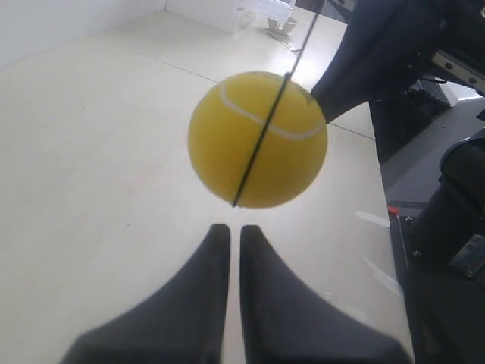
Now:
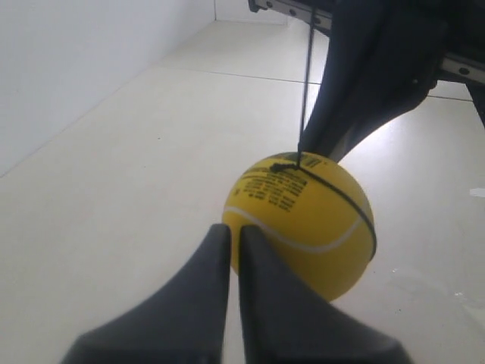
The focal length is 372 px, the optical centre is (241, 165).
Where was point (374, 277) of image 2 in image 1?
hidden
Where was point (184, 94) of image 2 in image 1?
[118, 73]
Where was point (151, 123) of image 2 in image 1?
[78, 93]
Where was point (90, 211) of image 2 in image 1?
out of view
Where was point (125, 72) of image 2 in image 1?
[59, 35]
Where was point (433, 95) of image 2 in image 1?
[345, 128]
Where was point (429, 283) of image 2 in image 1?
[306, 282]
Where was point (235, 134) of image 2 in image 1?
[163, 122]
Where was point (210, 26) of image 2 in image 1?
[158, 14]
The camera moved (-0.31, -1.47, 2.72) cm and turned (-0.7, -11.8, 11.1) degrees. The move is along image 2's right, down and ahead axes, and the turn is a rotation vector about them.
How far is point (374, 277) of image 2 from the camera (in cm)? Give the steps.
Same point in image 1: hidden, so can't triangulate
Depth ≈ 39.5 cm
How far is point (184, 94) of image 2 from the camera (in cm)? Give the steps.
Same point in image 1: (118, 73)
Lens distortion: small
Corrected for the turn = (118, 73) rotated by (0.7, 11.8, -11.1) degrees = (183, 90)
Shift in y = 90 - 94 = -4 px, too small to triangulate
Depth ≈ 79.6 cm
